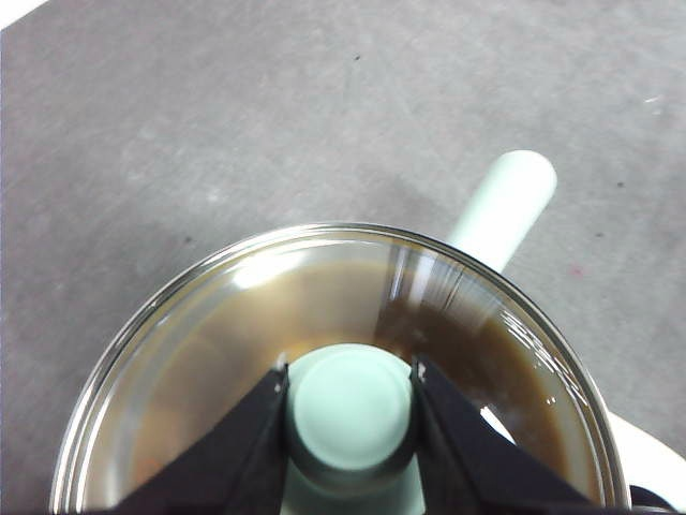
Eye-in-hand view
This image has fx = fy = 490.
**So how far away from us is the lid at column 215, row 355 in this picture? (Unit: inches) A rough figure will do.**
I'd say 6 in.

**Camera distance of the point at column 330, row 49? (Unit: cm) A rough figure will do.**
44 cm, roughly.

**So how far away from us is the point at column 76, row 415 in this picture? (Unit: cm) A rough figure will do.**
14 cm, roughly.

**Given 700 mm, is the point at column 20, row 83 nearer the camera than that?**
Yes.

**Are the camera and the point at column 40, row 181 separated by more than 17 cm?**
Yes.

